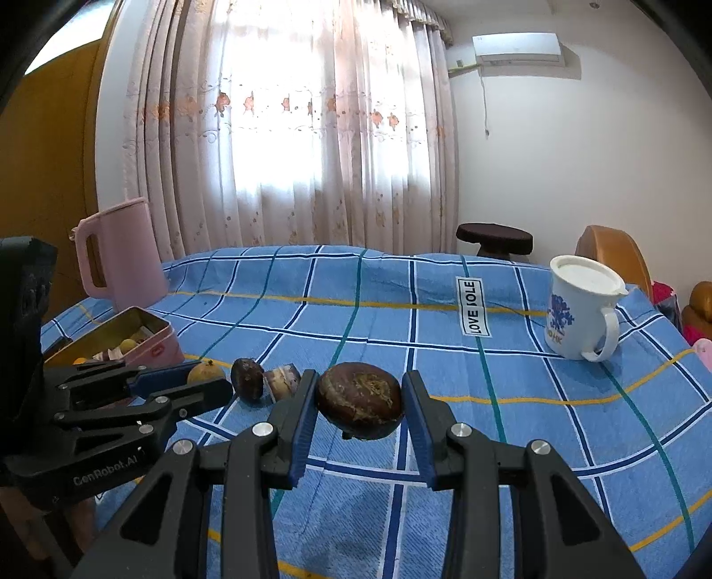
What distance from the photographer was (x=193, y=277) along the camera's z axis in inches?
18.82

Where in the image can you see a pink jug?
[118,249]

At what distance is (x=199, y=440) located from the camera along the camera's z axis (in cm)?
17.4

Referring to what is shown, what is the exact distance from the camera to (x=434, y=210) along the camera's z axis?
2068mm

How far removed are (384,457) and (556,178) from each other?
7.976 ft

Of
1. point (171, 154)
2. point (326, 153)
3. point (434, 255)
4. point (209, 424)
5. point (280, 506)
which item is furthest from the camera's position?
point (326, 153)

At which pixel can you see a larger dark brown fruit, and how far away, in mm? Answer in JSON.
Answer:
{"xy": [359, 400], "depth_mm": 101}

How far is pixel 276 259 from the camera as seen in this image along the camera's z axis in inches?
17.33

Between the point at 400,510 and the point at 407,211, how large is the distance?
2033 millimetres

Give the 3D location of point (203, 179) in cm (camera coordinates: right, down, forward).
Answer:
(-65.1, -53.1, 91.8)

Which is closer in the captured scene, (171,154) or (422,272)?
(422,272)

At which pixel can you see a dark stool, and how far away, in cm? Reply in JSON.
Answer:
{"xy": [494, 236], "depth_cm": 171.4}

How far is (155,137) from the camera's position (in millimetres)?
681

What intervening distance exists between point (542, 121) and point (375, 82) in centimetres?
141.2

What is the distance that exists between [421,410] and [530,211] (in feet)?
8.021

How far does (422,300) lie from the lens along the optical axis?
1.161ft

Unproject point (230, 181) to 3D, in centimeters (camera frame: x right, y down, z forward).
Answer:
(-55.2, -54.0, 99.2)

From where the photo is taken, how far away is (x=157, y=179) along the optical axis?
2.477 feet

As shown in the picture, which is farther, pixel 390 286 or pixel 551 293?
pixel 390 286

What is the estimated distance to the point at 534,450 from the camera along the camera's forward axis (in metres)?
0.061
